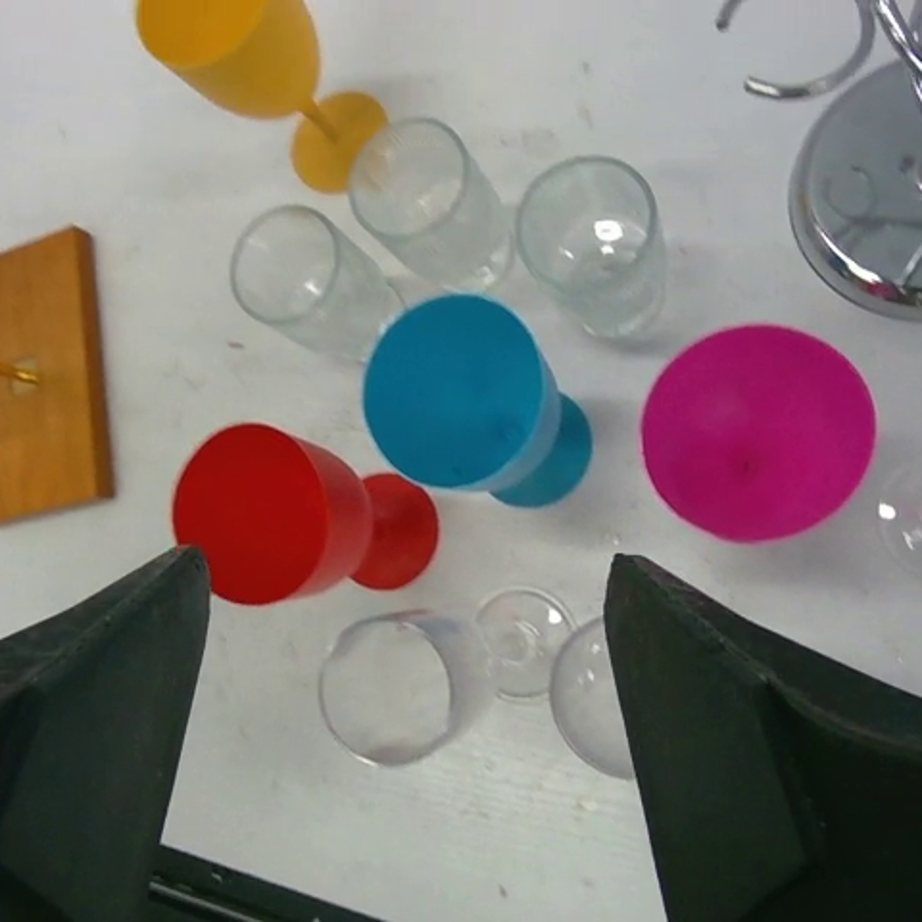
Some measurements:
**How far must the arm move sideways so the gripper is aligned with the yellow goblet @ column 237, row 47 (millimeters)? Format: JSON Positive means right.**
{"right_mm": -89}

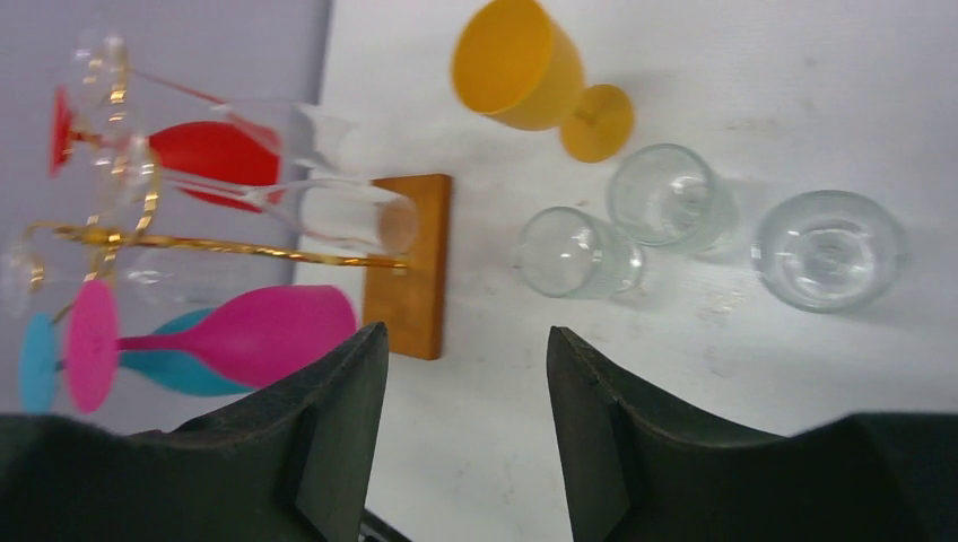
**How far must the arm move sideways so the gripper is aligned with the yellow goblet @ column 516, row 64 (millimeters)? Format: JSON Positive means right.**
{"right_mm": 33}

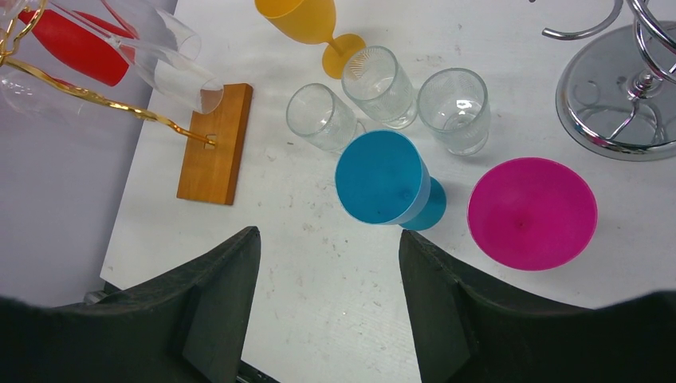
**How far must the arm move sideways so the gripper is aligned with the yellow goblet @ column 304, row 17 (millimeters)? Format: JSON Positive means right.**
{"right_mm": -32}

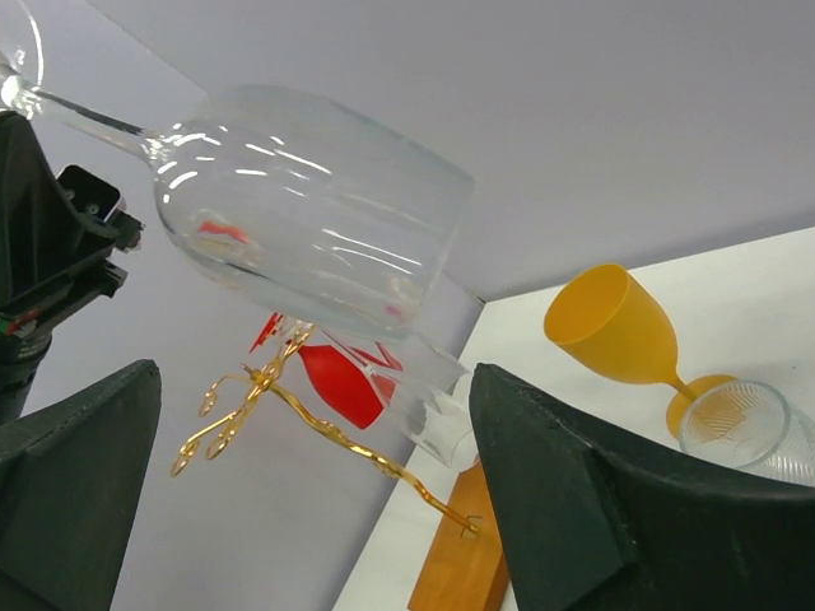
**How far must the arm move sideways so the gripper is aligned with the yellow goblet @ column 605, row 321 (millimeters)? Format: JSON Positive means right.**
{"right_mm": 218}

